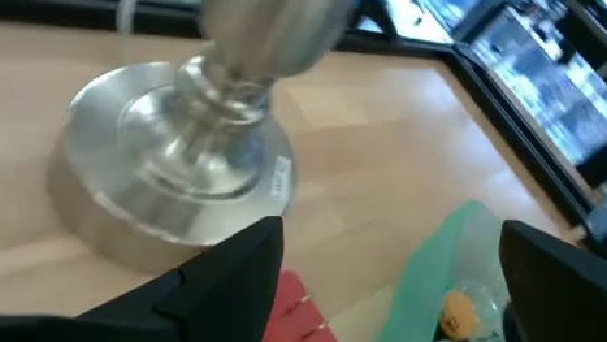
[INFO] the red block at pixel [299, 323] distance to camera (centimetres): 18.4
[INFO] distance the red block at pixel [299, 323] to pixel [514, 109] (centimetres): 55.6
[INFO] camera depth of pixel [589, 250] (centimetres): 49.7
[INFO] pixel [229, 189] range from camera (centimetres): 22.7
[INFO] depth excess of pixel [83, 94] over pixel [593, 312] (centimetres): 15.9
